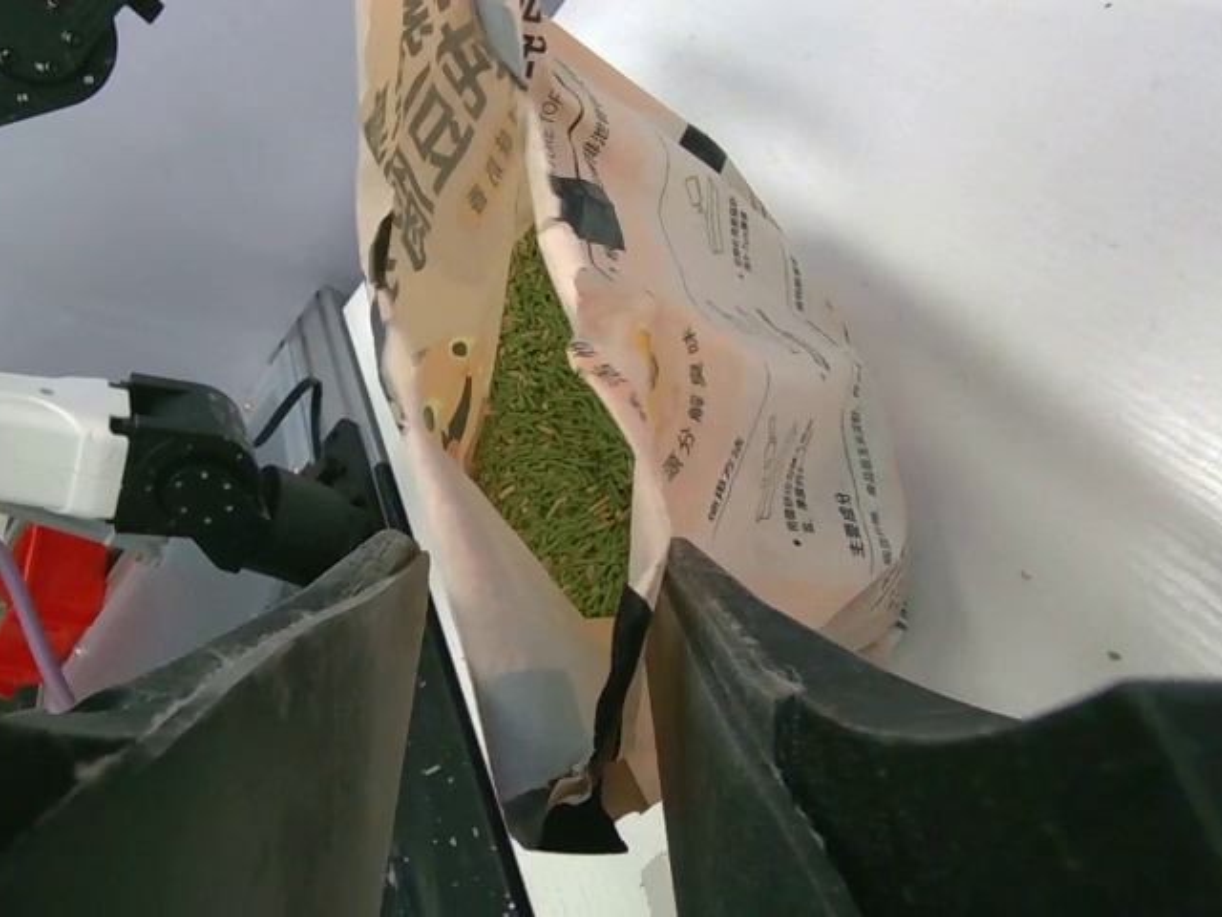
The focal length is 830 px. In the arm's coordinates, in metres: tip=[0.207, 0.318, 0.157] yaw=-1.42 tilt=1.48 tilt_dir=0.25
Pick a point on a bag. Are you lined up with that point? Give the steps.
Bag: at (484, 90)
Where the gripper would land, going straight down: (527, 555)
Offset right in the picture ≈ 0.021 m (measured in the arm's xy plane; from this camera angle, the point appears left of the landing spot)
Offset up in the picture ≈ 0.082 m
Picture right, in the arm's axes = (cos(yaw), sin(yaw)) = (cos(-1.42), sin(-1.42)) = (0.150, -0.989)
Picture up, in the arm's axes = (-sin(yaw), cos(yaw)) = (0.989, 0.150)
Move = offset right · picture right + offset up · picture up = 0.021 · (0.150, -0.989) + 0.082 · (0.989, 0.150) = (0.084, -0.008) m
Goal = tip + move = (0.207, 0.318) + (0.084, -0.008) = (0.291, 0.310) m
Distance to move = √(0.084² + (-0.008)²) = 0.084 m
Lined up (within 0.02 m)? 0.084 ≥ 0.02, so no
